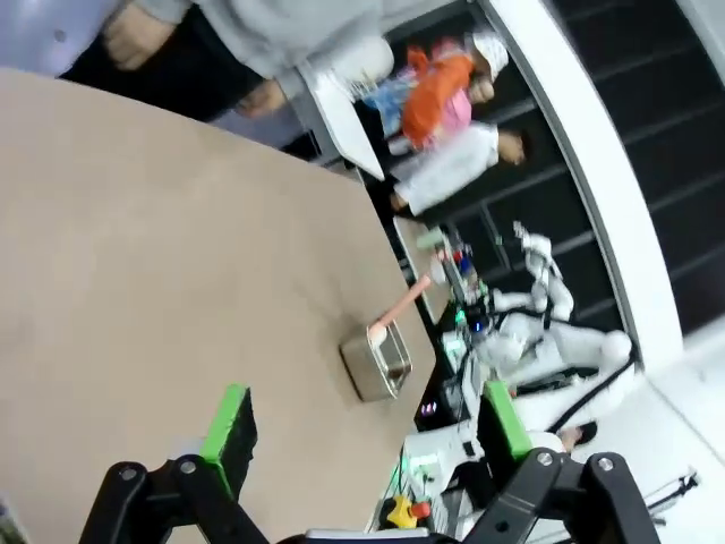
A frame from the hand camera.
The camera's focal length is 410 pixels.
Q: How far does the table at [137, 251] lie from the point of view of this shot, in m? A rough figure will do.
A: 0.3 m
Q: Estimate the distance between the camera and point [599, 177]. Measure in m. A rough figure will do.
A: 4.1 m
Q: Check which of point [75, 513] and point [536, 223] is farther from the camera.
A: point [536, 223]
Q: Which object has the greater depth, point [610, 109] or point [483, 247]?
A: point [483, 247]
Q: please estimate depth for point [620, 311]
Measure in m. A rough figure will do.
A: 4.4 m
